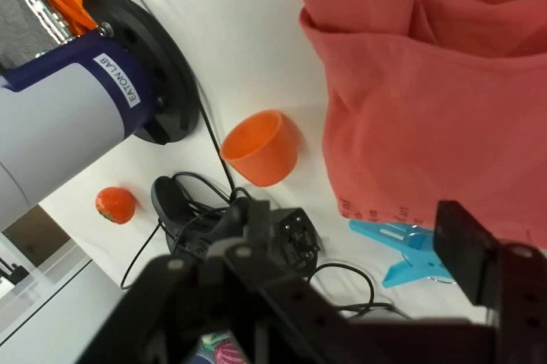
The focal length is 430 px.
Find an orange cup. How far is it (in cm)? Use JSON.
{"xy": [260, 144], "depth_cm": 35.2}
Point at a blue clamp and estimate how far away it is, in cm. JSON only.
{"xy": [405, 237], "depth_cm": 33.7}
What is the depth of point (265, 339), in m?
0.101
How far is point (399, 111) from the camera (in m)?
0.238
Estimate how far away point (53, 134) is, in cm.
32.6
